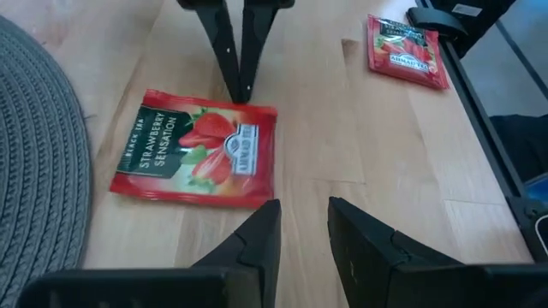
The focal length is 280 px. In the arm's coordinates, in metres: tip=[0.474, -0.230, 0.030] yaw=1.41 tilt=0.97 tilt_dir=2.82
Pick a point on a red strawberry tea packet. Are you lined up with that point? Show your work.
Red strawberry tea packet: pixel (197, 159)
Where the gripper would land if lowered straight down: (284, 230)
Offset right in the picture: about -0.046 m
Offset up in the picture: about 0.035 m
Picture right, in the arm's axes = (cos(yaw), sin(yaw)) = (cos(1.41), sin(1.41)) = (0.160, 0.987)
Picture up, in the arm's axes = (-sin(yaw), cos(yaw)) = (-0.987, 0.160)
Move = offset right * picture right + offset up * picture up = -0.046 * (0.160, 0.987) + 0.035 * (-0.987, 0.160) = (-0.042, -0.040) m
Target = tip + move = (0.474, -0.230) + (-0.042, -0.040) = (0.432, -0.270) m
Length of the move = sqrt((-0.042)^2 + (-0.040)^2) = 0.058 m
Lined up (within 0.02 m)? 0.058 >= 0.02, so no
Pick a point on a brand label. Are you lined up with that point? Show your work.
Brand label: pixel (242, 141)
Where the gripper would land if lowered straight down: (284, 230)
Offset right in the picture: about -0.024 m
Offset up in the picture: about 0.049 m
Picture right, in the arm's axes = (cos(yaw), sin(yaw)) = (cos(1.41), sin(1.41)) = (0.160, 0.987)
Picture up, in the arm's axes = (-sin(yaw), cos(yaw)) = (-0.987, 0.160)
Move = offset right * picture right + offset up * picture up = -0.024 * (0.160, 0.987) + 0.049 * (-0.987, 0.160) = (-0.052, -0.016) m
Target = tip + move = (0.474, -0.230) + (-0.052, -0.016) = (0.422, -0.246) m
Length of the move = sqrt((-0.052)^2 + (-0.016)^2) = 0.054 m
Lined up (within 0.02 m)? 0.054 >= 0.02, so no
